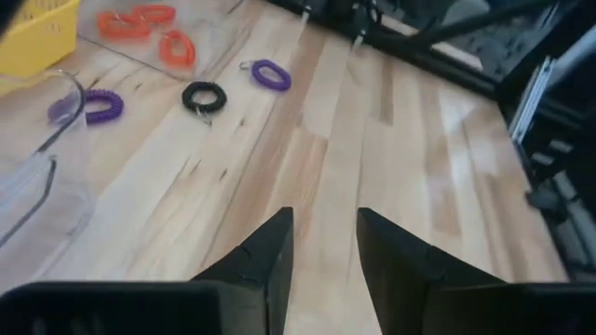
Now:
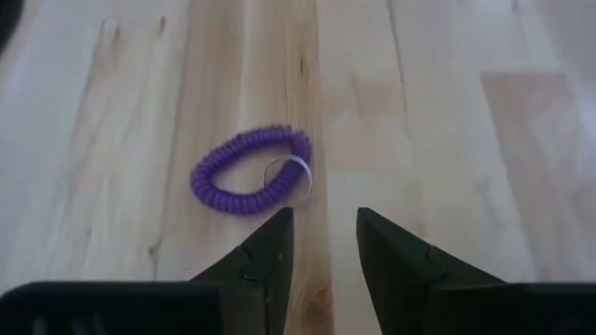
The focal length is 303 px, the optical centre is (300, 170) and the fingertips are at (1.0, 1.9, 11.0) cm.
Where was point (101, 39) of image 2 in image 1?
[184, 169]
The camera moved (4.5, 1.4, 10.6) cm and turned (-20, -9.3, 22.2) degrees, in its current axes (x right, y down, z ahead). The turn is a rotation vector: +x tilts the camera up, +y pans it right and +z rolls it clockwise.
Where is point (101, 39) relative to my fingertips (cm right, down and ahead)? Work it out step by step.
Match in image 1: (184, 169)
Lens distortion: small
With the camera's turn undone = (184, 169) rotated by (20, 9.3, -22.2) degrees = (221, 100)
Shift in x = 221 - 101 = 120 px
Pixels from centre = 221 - 300 = -79 px
Depth = (focal length × move right - pixels from centre × move ahead) / shift = (303 × 4.5 - (-79) × 10.6) / 120 = (1363.5 - (-837.4)) / 120 = 2200.9 / 120 = 18.3 cm
Right of the camera = (x - centre x) × depth / focal length = (101 - 300) × 18.3 / 303 = -12.0 cm
Down from the camera = (y - centre y) × depth / focal length = (39 - 170) × 18.3 / 303 = -7.9 cm
From the fingertips = (right, down, depth) - fingertips = (-12.0, -7.9, 18.3) - (1.0, 1.9, 11.0) = (-13.0, -9.8, 7.3) cm
Between the fingers? no
